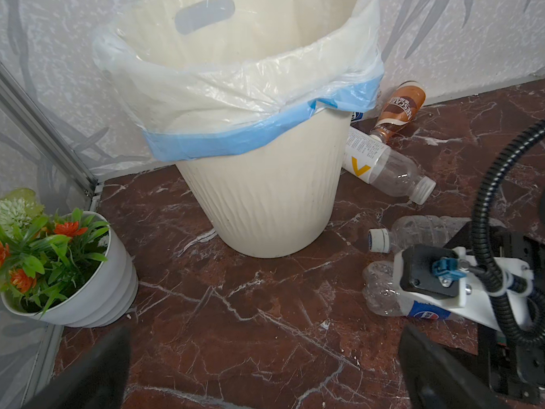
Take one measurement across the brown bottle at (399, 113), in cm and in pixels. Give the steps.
Physical size ≈ 5.7 cm
Opposite edges: (385, 103), (410, 121)
Apparent size = √((410 - 385)² + (121 - 103)²) = 31 px
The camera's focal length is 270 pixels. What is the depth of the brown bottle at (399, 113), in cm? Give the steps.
Depth = focal length · physical size / apparent size = 270 · 5.7 / 31 = 49.6 cm
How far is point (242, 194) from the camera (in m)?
0.293
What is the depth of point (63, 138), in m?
0.541
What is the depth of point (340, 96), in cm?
23.1
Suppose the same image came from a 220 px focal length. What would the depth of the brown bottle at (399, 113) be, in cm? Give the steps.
Depth = focal length · physical size / apparent size = 220 · 5.7 / 31 = 40.5 cm
